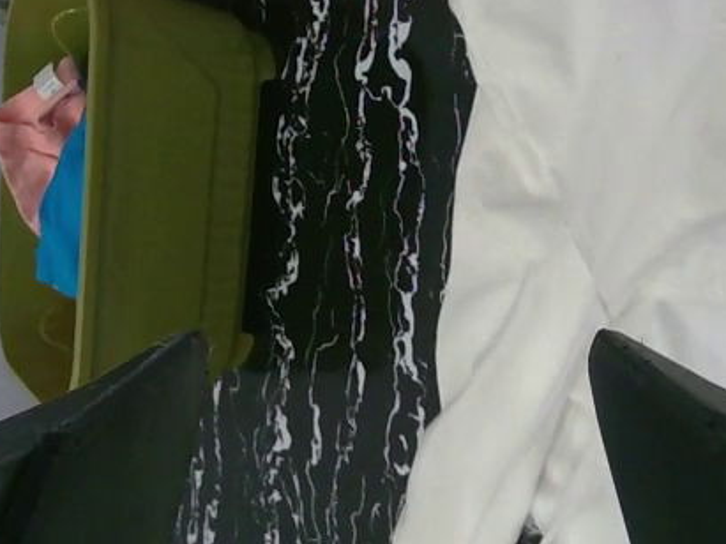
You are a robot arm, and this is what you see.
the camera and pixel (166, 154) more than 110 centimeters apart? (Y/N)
N
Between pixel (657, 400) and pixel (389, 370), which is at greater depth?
pixel (389, 370)
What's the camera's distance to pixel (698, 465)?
~9.3 centimeters
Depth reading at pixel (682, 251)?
~33.6 centimeters
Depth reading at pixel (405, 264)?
~49.8 centimeters
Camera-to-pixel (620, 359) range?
~12.7 centimeters
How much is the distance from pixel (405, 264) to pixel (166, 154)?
~21.5 centimeters
